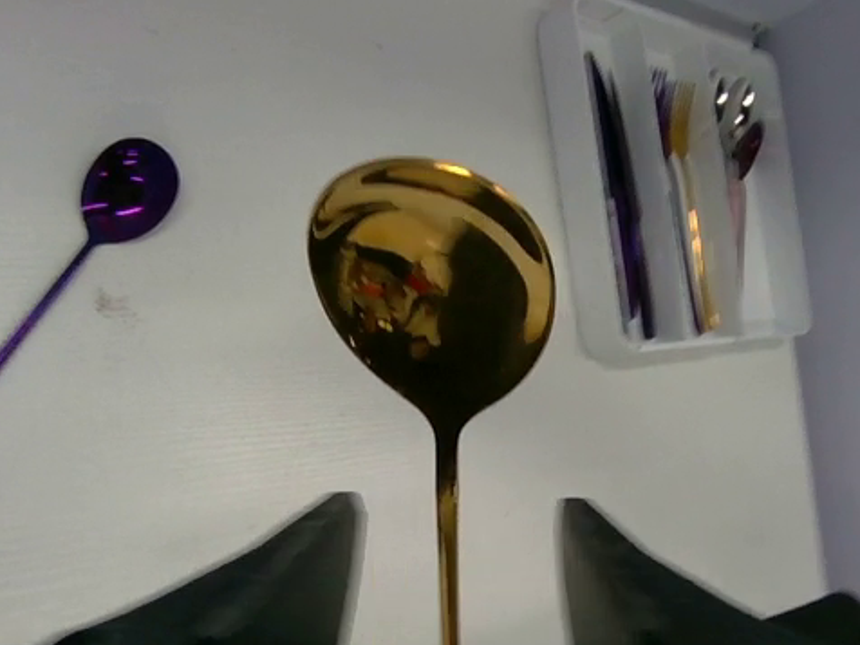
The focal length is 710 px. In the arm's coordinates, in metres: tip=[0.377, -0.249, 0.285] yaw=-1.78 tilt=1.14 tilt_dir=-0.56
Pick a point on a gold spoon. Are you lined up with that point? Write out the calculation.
Gold spoon: pixel (432, 284)
Spot straight below the gripper: (161, 520)
Gap right in the image: about -0.003 m
Gap up in the image: about 0.052 m
Image right, in the arm's axes = (cos(yaw), sin(yaw)) = (cos(-1.78), sin(-1.78)) = (-0.208, -0.978)
Image up, in the arm's axes = (-sin(yaw), cos(yaw)) = (0.978, -0.208)
Move = gap right * image right + gap up * image up = -0.003 * (-0.208, -0.978) + 0.052 * (0.978, -0.208) = (0.051, -0.008) m
New position = tip + move = (0.377, -0.249) + (0.051, -0.008) = (0.428, -0.257) m
Length of the move = sqrt(0.051^2 + (-0.008)^2) = 0.052 m
Lined up (within 0.02 m)? 0.052 >= 0.02, so no
